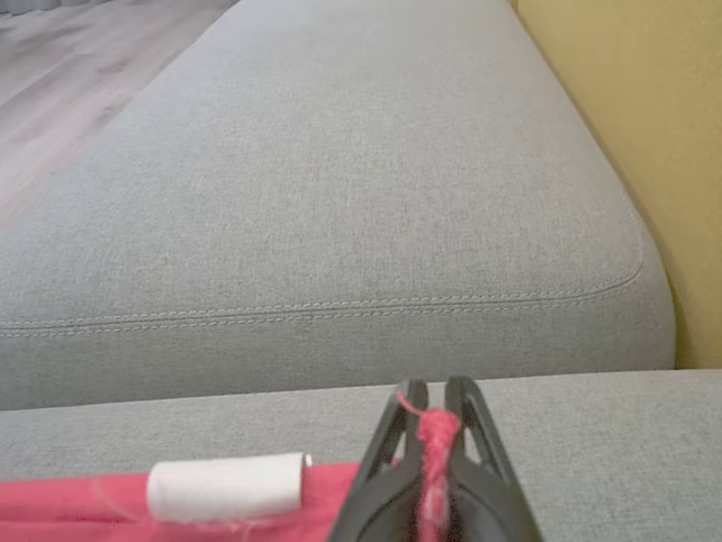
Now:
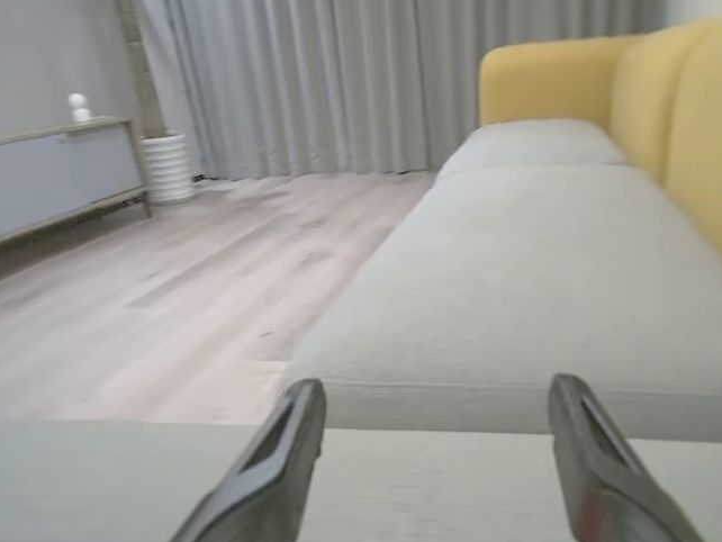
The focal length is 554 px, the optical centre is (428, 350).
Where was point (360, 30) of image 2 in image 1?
out of view
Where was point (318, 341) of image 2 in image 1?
out of view
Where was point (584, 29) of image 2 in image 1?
out of view
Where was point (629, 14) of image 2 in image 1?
out of view
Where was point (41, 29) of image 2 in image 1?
out of view
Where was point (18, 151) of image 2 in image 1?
out of view
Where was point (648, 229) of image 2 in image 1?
[479, 59]
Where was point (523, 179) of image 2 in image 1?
out of view
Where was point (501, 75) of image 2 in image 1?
out of view
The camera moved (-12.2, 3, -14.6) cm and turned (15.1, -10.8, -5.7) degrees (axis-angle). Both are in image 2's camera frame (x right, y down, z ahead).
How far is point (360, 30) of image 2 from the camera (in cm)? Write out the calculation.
In image 1: out of view, so can't triangulate
Depth ≈ 328.5 cm
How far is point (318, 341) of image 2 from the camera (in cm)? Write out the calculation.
In image 1: out of view, so can't triangulate
Depth ≈ 61.8 cm
